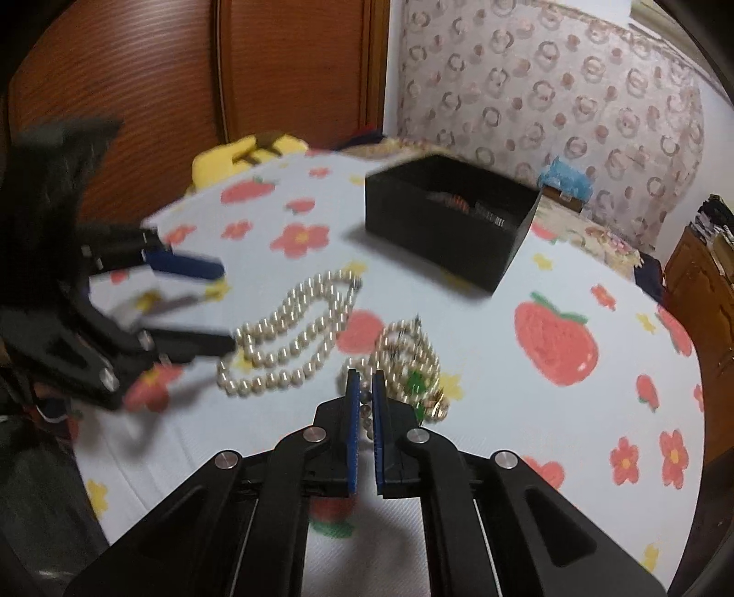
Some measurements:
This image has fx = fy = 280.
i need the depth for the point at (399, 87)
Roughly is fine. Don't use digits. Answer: One hundred seventy-five centimetres
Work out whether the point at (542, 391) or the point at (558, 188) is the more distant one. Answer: The point at (558, 188)
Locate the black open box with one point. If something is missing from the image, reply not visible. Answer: (450, 221)
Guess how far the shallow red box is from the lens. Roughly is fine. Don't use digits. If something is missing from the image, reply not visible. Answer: not visible
